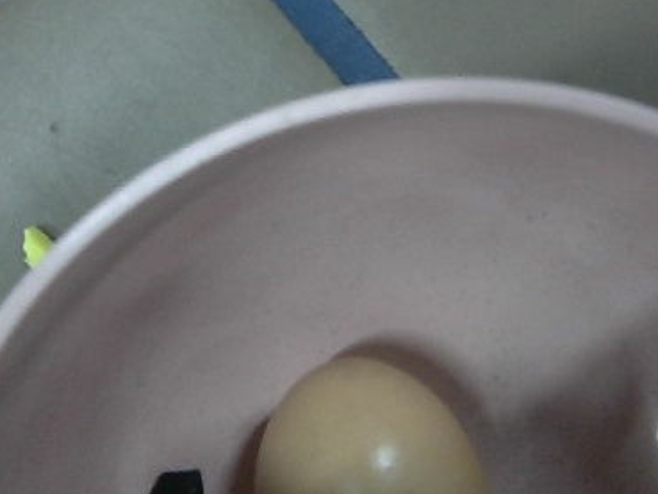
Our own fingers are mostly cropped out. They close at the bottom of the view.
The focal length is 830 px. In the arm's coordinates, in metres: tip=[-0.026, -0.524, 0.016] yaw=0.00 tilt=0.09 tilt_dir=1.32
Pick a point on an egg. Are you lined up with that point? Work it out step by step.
Egg: at (373, 493)
Going straight down, the gripper lands at: (450, 490)
Gap right in the image ≈ -0.014 m
Gap up in the image ≈ 0.006 m
Image right, in the arm's axes = (cos(yaw), sin(yaw)) = (cos(0.00), sin(0.00)) = (1.000, 0.000)
Image up, in the arm's axes = (-sin(yaw), cos(yaw)) = (0.000, 1.000)
Move = gap right × image right + gap up × image up = -0.014 × (1.000, 0.000) + 0.006 × (0.000, 1.000) = (-0.014, 0.006) m
Goal = tip + move = (-0.026, -0.524) + (-0.014, 0.006) = (-0.040, -0.518) m
Distance to move = √((-0.014)² + 0.006²) = 0.015 m
Lined up (within 0.02 m)? 0.015 < 0.02, so yes
